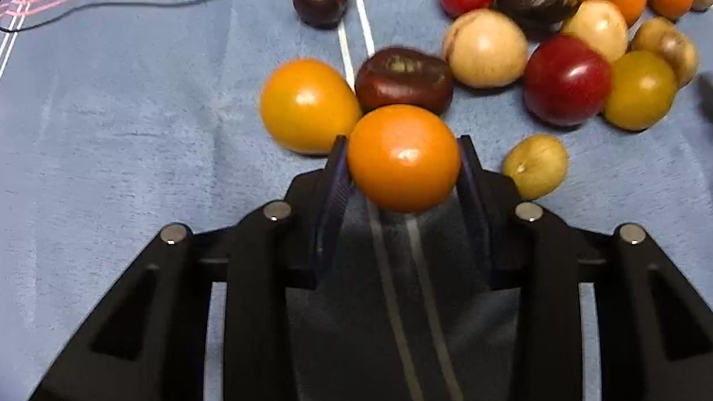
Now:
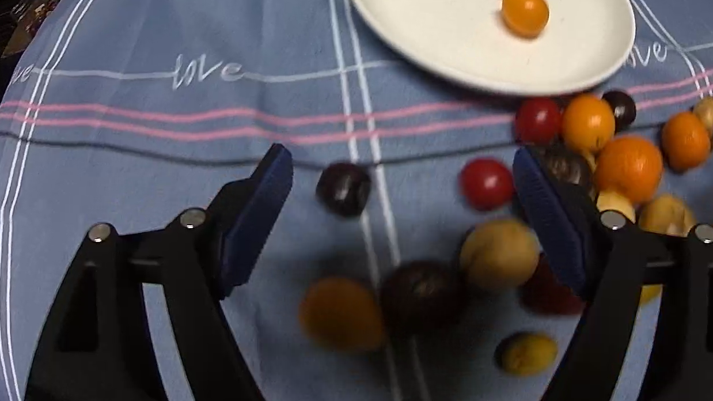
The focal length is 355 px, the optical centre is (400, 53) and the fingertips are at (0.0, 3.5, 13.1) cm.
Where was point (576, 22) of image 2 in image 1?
out of view
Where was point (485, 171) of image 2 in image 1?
out of view
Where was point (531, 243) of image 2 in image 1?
[514, 30]
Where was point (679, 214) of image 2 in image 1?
[672, 32]
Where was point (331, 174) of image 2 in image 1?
out of view
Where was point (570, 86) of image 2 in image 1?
out of view
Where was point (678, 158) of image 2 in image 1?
out of view
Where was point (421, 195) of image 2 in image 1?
[399, 8]
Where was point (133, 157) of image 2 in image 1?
[121, 7]
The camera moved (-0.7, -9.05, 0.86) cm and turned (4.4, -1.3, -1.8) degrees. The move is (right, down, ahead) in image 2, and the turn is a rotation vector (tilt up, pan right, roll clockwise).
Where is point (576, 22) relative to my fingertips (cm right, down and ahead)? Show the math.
Match in image 1: out of view, so can't triangulate
Estimated depth ≈ 28.8 cm
Right of the camera ≈ 15.7 cm
Down from the camera ≈ -2.8 cm
From the fingertips = (right, down, depth) - fingertips = (15.7, -2.8, 28.8) - (0.0, 3.5, 13.1) = (15.7, -6.3, 15.7) cm
Between the fingers? no
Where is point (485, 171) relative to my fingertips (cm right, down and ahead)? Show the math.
Match in image 1: out of view, so can't triangulate
Estimated depth ≈ 17.5 cm
Right of the camera ≈ 4.5 cm
Down from the camera ≈ 6.2 cm
From the fingertips = (right, down, depth) - fingertips = (4.5, 6.2, 17.5) - (0.0, 3.5, 13.1) = (4.5, 2.7, 4.4) cm
Between the fingers? no
